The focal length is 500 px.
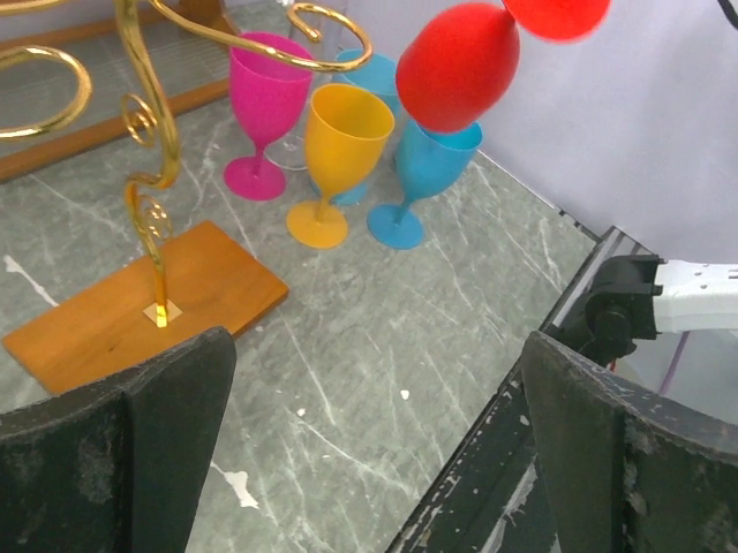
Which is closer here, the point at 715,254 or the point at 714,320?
the point at 714,320

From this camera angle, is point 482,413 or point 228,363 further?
point 482,413

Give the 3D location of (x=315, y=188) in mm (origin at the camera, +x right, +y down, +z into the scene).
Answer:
(-66, -110, 630)

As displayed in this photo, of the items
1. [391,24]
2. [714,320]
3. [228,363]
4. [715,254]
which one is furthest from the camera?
[391,24]

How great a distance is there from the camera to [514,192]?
2.486 ft

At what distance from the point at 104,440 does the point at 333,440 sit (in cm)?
38.8

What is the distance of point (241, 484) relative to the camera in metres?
0.411

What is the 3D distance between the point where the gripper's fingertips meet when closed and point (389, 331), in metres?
0.394

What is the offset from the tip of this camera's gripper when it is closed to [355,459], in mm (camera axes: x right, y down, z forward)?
(-14, 147, 300)

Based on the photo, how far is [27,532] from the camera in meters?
0.069

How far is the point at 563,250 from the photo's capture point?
0.709 metres

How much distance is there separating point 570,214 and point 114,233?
668 millimetres

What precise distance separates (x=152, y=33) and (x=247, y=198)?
32.4cm

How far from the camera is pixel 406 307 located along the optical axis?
56.7 centimetres

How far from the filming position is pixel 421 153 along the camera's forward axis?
49.9 centimetres

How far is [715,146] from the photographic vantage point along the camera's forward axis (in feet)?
2.068

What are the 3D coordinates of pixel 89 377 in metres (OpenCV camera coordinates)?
(-0.224, 0.081, 0.409)

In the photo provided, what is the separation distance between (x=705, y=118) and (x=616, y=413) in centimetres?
70.6

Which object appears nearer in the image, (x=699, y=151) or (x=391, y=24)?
(x=699, y=151)

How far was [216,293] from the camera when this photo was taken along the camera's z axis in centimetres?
48.7

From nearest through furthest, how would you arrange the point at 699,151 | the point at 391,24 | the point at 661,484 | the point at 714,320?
the point at 661,484 → the point at 714,320 → the point at 699,151 → the point at 391,24

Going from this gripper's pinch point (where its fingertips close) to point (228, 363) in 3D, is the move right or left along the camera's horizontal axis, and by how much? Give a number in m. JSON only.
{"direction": "left", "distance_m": 0.043}

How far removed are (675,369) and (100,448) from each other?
0.706 meters

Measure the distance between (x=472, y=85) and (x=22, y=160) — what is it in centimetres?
45.4

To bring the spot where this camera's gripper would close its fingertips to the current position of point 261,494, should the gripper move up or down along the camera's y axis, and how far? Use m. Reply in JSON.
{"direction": "down", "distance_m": 0.161}

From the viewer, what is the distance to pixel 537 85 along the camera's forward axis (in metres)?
0.735

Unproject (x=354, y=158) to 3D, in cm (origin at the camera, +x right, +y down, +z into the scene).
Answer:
(-1.3, -11.2, 47.5)
